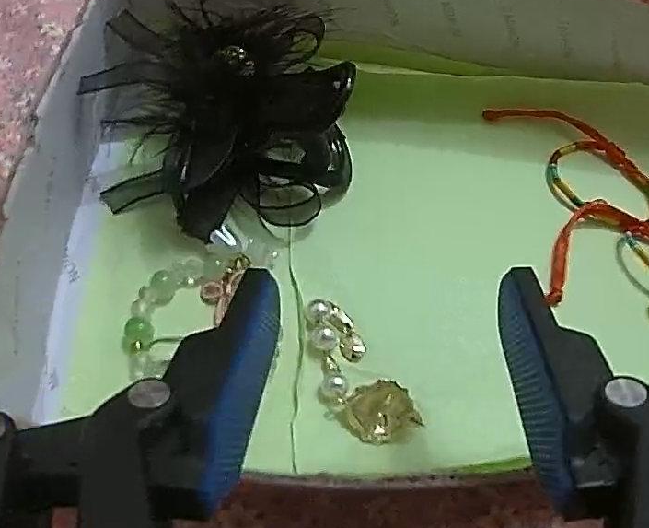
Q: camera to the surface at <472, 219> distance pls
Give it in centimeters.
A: 19.9 cm
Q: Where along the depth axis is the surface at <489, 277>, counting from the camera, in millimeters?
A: 186 mm
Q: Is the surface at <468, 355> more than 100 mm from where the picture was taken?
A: Yes
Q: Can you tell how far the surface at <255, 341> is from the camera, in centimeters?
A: 10.2 cm
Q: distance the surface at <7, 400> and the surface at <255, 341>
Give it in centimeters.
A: 6.3 cm
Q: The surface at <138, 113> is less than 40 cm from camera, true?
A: Yes
